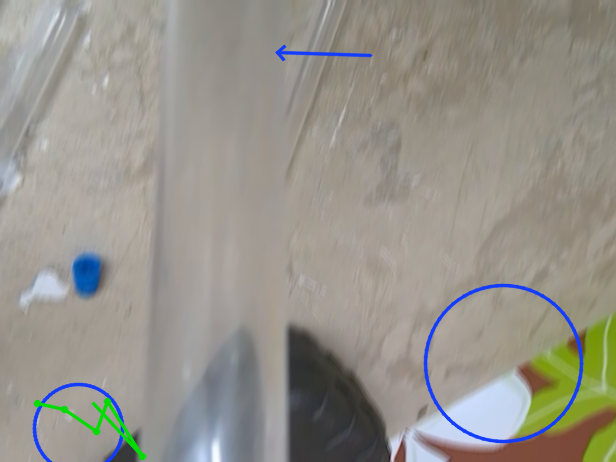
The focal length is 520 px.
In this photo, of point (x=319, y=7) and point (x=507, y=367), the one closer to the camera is point (x=319, y=7).
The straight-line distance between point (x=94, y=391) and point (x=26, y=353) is 0.058 m.
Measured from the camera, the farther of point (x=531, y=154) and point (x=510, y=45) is point (x=531, y=154).
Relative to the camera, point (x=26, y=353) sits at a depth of 0.322 m.
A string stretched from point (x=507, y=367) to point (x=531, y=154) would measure 0.207 m.
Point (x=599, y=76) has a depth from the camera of 0.351 m.
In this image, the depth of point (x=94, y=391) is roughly 0.358 m.
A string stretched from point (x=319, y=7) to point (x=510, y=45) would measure 0.119 m.
